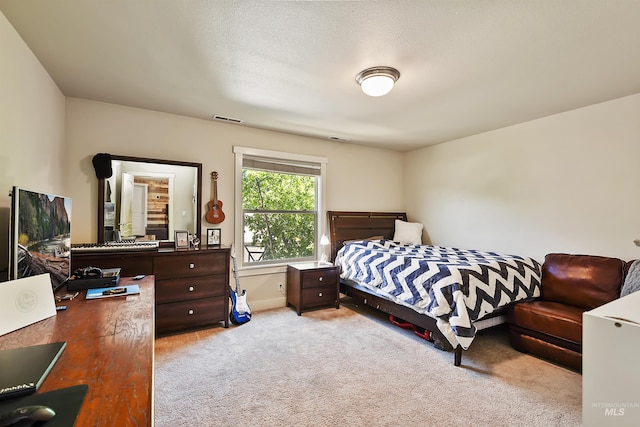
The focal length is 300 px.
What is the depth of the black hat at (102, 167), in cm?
293.0
